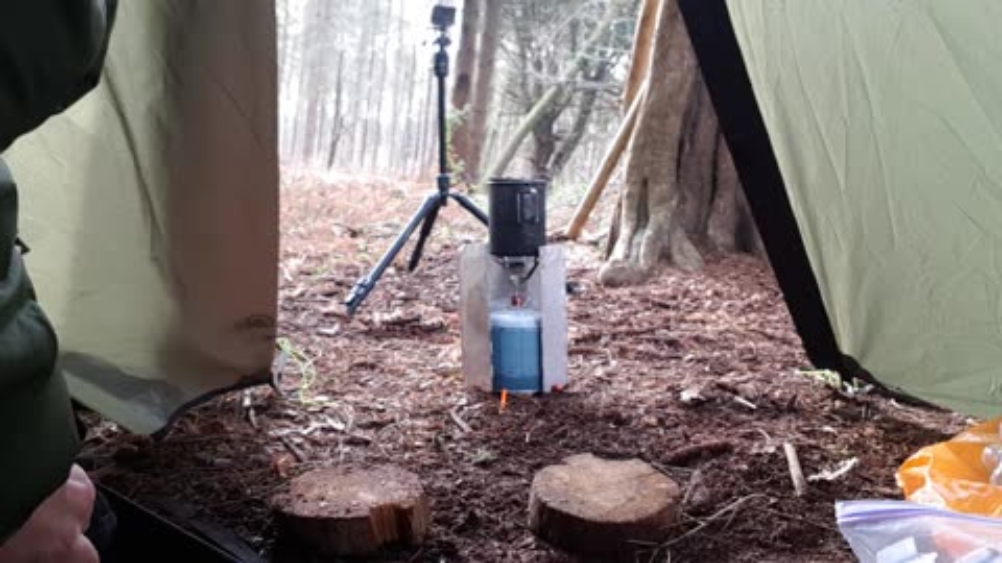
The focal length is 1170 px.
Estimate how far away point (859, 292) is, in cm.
127.7
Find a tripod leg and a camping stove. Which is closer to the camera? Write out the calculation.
Tripod leg: pixel (389, 255), depth: about 193.5 cm
Camping stove: pixel (514, 297), depth: about 149.4 cm
Comparison: 149.4 < 193.5
Closer to the camera: camping stove
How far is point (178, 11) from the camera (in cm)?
123.2
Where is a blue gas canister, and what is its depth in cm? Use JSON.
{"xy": [516, 351], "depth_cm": 147.1}
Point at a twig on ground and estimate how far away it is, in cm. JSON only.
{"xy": [714, 518], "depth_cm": 120.5}
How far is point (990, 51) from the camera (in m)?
1.102
